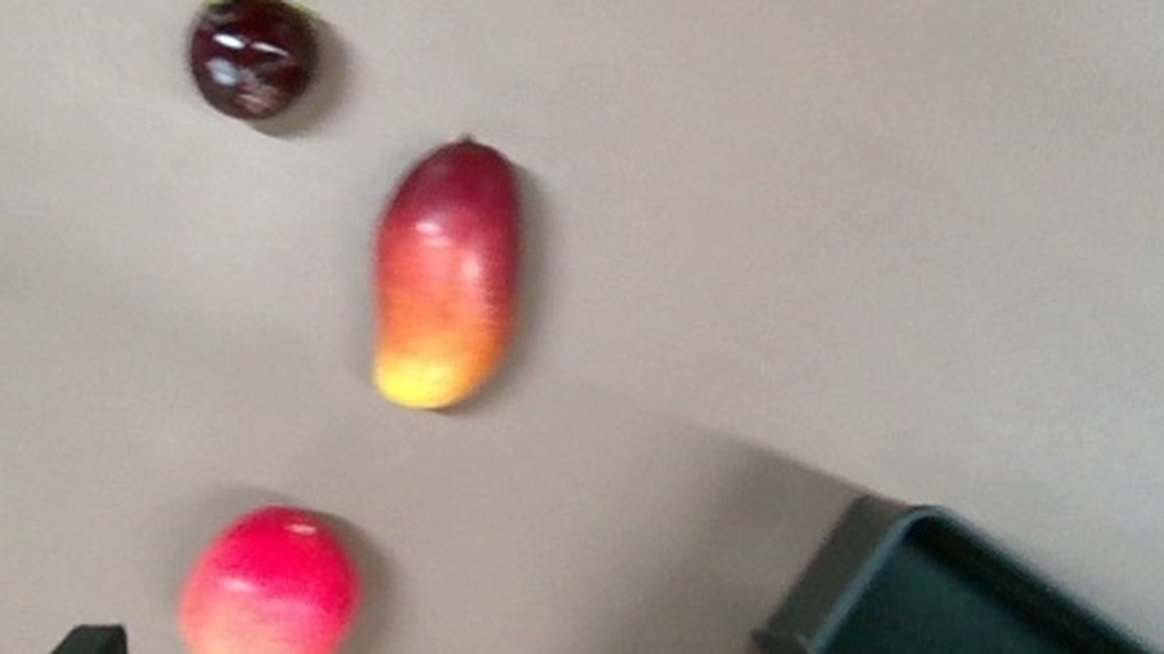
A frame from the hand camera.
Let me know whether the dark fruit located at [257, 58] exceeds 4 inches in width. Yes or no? no
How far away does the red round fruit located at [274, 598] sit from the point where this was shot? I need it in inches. 17.7 inches
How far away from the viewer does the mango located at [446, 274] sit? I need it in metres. 0.452 metres
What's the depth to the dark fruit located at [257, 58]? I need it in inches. 18.7 inches
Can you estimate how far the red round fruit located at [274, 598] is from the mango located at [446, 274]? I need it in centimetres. 15.8 centimetres
